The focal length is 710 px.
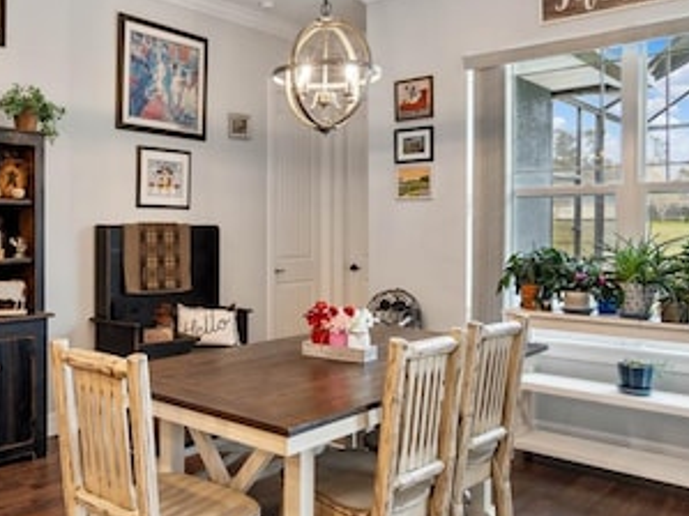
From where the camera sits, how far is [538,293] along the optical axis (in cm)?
409

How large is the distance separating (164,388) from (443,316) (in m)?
2.69

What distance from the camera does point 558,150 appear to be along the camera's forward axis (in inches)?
175

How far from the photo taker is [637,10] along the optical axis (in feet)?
13.4

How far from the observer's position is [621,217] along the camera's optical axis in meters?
4.23

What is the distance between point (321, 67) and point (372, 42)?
222cm

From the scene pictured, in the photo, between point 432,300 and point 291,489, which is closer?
point 291,489

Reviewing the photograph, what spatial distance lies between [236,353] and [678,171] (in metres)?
2.61

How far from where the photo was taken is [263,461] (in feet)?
7.06

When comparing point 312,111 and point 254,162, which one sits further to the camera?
point 254,162

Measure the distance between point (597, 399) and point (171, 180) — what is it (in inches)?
114

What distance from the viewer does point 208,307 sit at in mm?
4763

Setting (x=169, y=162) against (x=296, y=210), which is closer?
(x=169, y=162)

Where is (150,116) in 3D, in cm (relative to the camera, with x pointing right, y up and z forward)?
(-131, 95, 461)

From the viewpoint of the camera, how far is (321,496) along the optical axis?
7.43ft

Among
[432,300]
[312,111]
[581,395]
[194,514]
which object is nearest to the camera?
[194,514]

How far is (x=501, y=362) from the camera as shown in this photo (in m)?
2.63

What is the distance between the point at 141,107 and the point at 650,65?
2.97 metres

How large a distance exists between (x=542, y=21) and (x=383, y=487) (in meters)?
3.15

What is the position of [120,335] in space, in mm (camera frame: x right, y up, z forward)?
(-1337, -462, 4060)

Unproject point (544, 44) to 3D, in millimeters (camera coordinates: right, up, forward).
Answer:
(1092, 1203, 4272)

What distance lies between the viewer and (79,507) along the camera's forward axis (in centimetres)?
191

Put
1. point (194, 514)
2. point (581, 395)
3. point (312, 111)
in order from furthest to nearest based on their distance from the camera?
1. point (581, 395)
2. point (312, 111)
3. point (194, 514)
